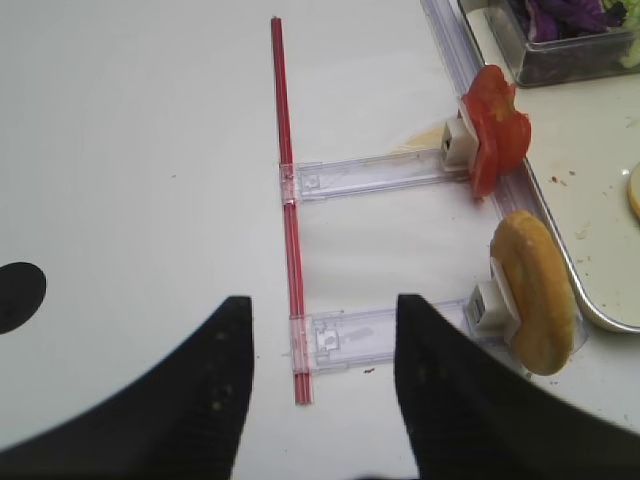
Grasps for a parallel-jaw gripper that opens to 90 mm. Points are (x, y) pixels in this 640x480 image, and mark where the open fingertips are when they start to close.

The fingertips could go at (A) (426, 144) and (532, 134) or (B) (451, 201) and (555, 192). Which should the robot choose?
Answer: A

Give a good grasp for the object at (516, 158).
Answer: [[422, 145], [535, 129]]

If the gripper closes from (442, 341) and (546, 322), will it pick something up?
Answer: No

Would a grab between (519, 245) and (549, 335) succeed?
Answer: No

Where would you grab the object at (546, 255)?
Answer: [[472, 273], [584, 262]]

